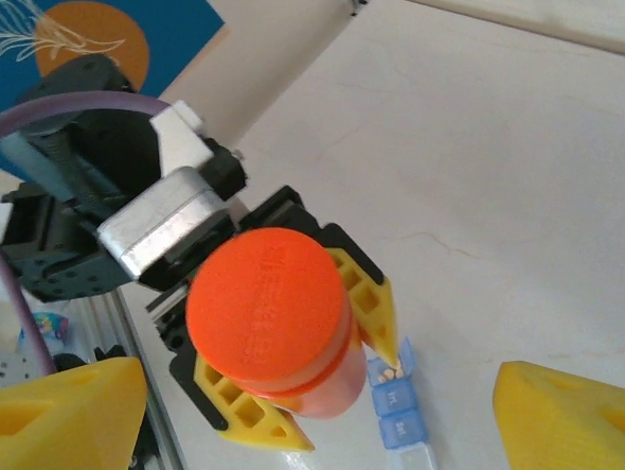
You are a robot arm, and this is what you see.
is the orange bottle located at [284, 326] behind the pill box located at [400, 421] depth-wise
no

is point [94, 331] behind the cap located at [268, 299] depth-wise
yes

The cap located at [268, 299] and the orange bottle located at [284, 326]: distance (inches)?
roughly 0.4 inches

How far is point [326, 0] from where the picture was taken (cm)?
Looks like 77.7 centimeters.

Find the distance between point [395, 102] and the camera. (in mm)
I'd estimate 605 millimeters.

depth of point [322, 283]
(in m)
I'd estimate 0.128 meters.

